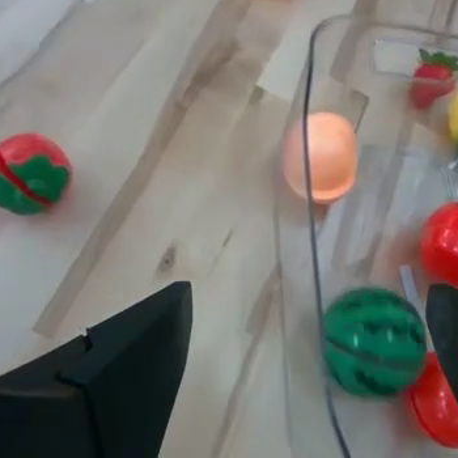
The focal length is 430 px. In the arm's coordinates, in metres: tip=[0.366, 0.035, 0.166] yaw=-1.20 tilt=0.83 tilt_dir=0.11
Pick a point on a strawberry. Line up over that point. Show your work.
Strawberry: pixel (436, 64)
Going straight down, the gripper lands at: (216, 372)
Offset right in the picture ≈ 0.162 m
Offset up in the picture ≈ 0.246 m
Picture right, in the arm's axes = (cos(yaw), sin(yaw)) = (cos(-1.20), sin(-1.20)) = (0.362, -0.932)
Picture up, in the arm's axes = (-sin(yaw), cos(yaw)) = (0.932, 0.362)
Move = offset right · picture right + offset up · picture up = 0.162 · (0.362, -0.932) + 0.246 · (0.932, 0.362) = (0.288, -0.062) m
Goal = tip + move = (0.366, 0.035) + (0.288, -0.062) = (0.654, -0.027) m
Length of the move = √(0.288² + (-0.062)²) = 0.295 m
Lined up before moving (within 0.02 m)? 0.295 ≥ 0.02, so no
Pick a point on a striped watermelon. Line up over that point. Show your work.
Striped watermelon: pixel (376, 331)
Going straight down, the gripper lands at: (216, 372)
Offset right in the picture ≈ 0.074 m
Offset up in the picture ≈ 0.016 m
Picture right, in the arm's axes = (cos(yaw), sin(yaw)) = (cos(-1.20), sin(-1.20)) = (0.362, -0.932)
Picture up, in the arm's axes = (-sin(yaw), cos(yaw)) = (0.932, 0.362)
Move = offset right · picture right + offset up · picture up = 0.074 · (0.362, -0.932) + 0.016 · (0.932, 0.362) = (0.042, -0.063) m
Goal = tip + move = (0.366, 0.035) + (0.042, -0.063) = (0.408, -0.028) m
Length of the move = √(0.042² + (-0.063)²) = 0.076 m
Lined up before moving (within 0.02 m)? 0.076 ≥ 0.02, so no
